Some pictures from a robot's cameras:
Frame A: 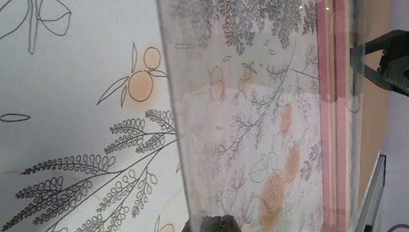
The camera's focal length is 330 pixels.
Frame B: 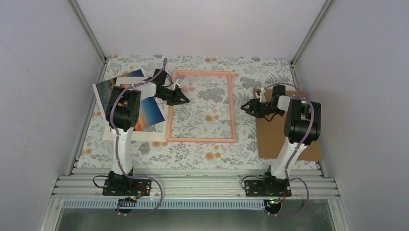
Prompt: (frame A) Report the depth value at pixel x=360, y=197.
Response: 20.4 in, roughly.

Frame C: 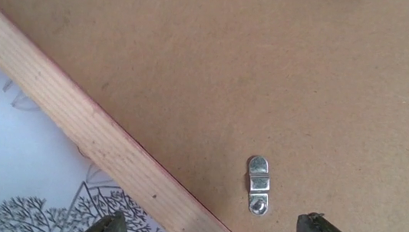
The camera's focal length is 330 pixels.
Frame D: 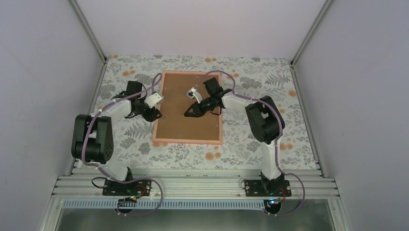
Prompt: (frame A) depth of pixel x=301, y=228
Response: 11.2 in from the camera.

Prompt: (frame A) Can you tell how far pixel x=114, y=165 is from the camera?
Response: The camera is 4.2 in from pixel x=114, y=165.

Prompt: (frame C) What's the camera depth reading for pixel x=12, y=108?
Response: The camera is 5.6 in from pixel x=12, y=108.

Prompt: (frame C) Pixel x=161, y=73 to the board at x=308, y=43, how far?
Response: 2.5 in

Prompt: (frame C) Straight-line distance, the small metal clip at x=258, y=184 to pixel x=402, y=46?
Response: Around 3.5 in.

